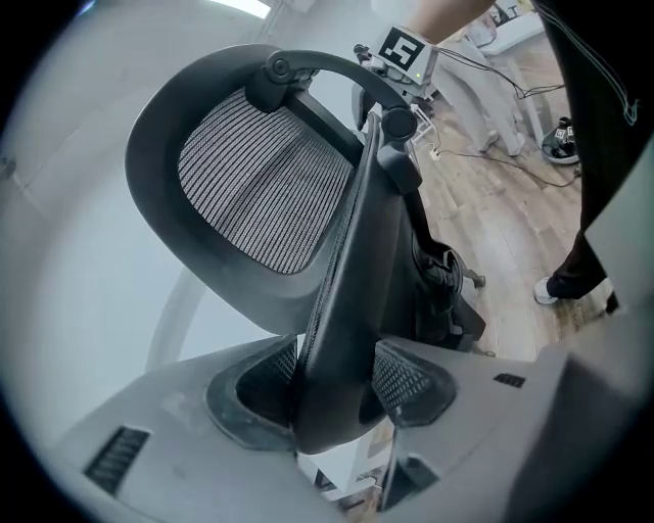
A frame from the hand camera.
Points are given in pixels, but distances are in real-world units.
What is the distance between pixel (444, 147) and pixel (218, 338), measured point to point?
Roughly 101.0 inches.

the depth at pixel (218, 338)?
Roughly 30.6 inches.

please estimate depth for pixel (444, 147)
Roughly 46.5 inches.

